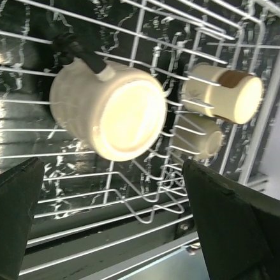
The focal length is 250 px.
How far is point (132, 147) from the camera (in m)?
0.23
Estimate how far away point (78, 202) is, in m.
0.35
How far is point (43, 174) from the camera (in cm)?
14.3
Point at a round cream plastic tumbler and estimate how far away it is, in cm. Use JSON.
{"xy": [111, 110], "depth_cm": 19.8}
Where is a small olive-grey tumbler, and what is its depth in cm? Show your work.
Pixel: (203, 136)
Edge pixels: (172, 133), (222, 141)
Span in pixels = sqrt((222 - 172)^2 + (141 - 133)^2) = 51 px
Physical span: about 7.5 cm
Depth = focal length * physical span / span in pixels = 250 * 7.5 / 51 = 36.8 cm
